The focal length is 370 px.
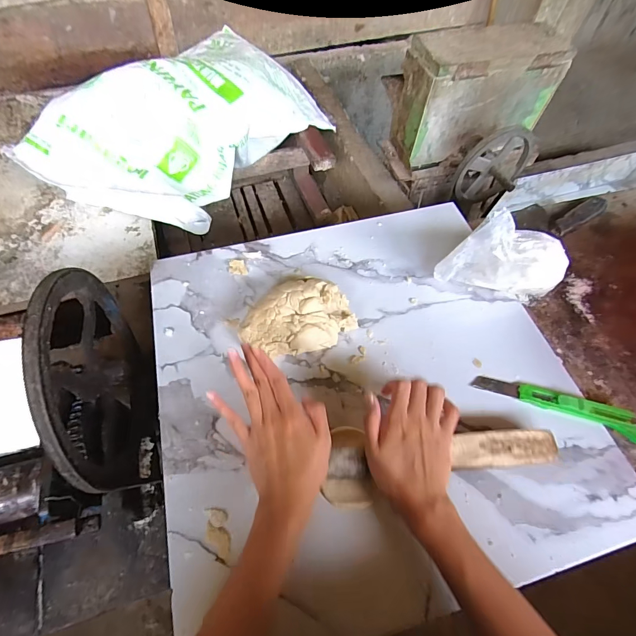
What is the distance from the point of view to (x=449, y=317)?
1.644 ft

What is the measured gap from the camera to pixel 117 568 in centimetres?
53.3

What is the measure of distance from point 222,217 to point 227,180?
0.236 meters

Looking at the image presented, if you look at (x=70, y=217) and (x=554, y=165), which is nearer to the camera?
(x=70, y=217)

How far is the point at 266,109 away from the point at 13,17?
2.511 feet

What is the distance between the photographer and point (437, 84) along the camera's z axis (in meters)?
0.755

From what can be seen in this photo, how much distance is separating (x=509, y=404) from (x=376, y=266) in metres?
0.251

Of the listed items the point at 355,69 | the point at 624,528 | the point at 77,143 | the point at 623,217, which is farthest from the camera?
the point at 355,69

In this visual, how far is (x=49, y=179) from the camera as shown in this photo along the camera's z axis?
804mm

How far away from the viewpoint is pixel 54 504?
1.185 ft

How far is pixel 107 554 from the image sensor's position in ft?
1.775

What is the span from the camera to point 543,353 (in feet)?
1.570

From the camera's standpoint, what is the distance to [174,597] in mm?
339

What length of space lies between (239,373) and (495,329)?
0.346 m

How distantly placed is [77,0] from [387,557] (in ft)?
4.934

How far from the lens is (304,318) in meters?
0.440

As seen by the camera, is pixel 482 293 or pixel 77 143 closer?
pixel 482 293

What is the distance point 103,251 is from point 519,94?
1.016m

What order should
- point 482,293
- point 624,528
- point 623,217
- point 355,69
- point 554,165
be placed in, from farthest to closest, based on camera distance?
point 554,165
point 355,69
point 623,217
point 482,293
point 624,528

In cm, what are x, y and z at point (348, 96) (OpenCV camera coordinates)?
(12.4, -88.5, 146.7)

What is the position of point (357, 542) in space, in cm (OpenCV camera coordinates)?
(4.0, 22.6, 36.8)

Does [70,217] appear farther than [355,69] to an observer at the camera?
No

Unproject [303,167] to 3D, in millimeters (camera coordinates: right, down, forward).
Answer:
(-45, -463, 1123)
